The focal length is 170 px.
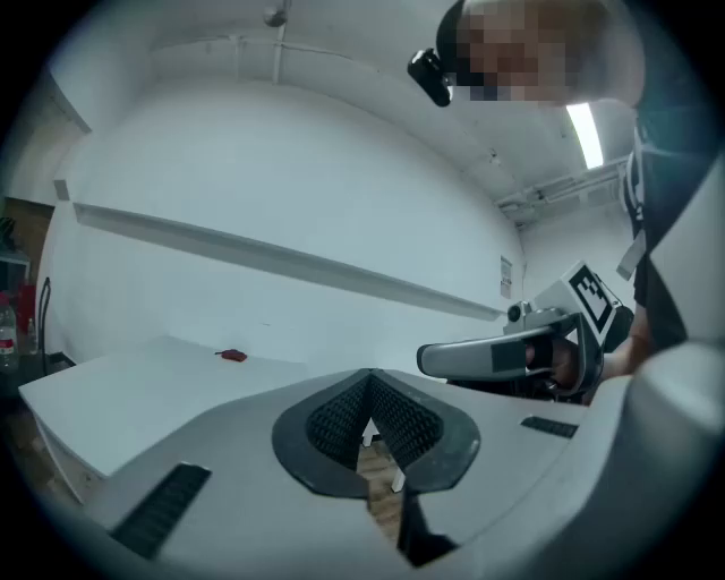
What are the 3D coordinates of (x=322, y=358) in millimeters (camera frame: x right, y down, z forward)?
(-274, 466, 1081)

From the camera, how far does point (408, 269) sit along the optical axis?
113.8 centimetres

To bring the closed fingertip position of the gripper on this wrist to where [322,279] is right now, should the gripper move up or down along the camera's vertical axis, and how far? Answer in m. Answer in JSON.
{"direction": "up", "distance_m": 0.116}

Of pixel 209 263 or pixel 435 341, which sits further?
pixel 435 341

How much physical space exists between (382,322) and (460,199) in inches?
53.84

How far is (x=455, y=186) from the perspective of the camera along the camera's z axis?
4.548 ft

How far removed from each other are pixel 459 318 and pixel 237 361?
5.926 feet

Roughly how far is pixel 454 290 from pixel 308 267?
115.1 centimetres

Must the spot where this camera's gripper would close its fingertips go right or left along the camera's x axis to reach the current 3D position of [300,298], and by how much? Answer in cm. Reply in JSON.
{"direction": "left", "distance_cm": 39.8}

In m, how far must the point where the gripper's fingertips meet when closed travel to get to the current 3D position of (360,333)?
1.094

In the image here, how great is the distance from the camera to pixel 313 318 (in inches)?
41.73

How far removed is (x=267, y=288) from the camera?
961 mm

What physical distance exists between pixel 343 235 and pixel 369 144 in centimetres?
77.4

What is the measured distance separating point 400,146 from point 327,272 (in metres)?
1.184

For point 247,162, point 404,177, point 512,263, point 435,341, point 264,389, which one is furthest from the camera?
point 512,263

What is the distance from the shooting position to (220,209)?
0.723 meters

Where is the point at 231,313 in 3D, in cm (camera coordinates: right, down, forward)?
(-79.6, 14.7, 88.2)

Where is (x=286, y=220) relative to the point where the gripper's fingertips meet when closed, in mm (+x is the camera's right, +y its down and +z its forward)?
(-432, -433, 748)

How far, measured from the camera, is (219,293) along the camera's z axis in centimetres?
85.2

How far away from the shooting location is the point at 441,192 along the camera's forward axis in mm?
1296

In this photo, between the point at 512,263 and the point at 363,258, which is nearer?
the point at 363,258

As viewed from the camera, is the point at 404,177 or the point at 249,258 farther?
the point at 404,177

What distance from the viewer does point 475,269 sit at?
1452 mm

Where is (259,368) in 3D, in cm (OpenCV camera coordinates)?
(-57.2, 44.3, 81.4)

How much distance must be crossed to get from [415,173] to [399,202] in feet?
1.171

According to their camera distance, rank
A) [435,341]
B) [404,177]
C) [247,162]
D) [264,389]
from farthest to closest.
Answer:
[435,341] > [404,177] > [247,162] > [264,389]

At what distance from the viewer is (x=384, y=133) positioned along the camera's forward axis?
108.9 centimetres
